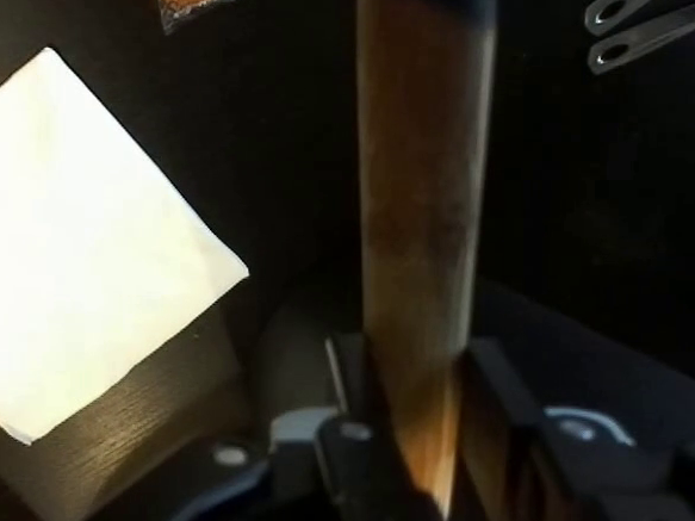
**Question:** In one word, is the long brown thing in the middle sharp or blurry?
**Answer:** Blurry

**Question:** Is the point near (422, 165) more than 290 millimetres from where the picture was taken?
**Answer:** no

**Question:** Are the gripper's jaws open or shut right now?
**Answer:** They look closed around the long brown wooden piece, rather than fully shut against each other.

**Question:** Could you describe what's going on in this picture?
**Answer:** A gripper with dark jaws is around a long brown wooden piece, seen over a dark surface. A white, paper-like sheet or folded cloth lies on the left, and two metal ends with holes in them show at the top right. A bit of something orange-brown and shiny peeks in at the top edge.

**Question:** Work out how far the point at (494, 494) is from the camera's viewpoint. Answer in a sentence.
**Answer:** The distance between the lens and the point at (494, 494) is 147 millimetres.

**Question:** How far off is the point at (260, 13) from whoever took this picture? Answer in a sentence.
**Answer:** As far as I can tell, the point at (260, 13) is 437 millimetres from the camera.

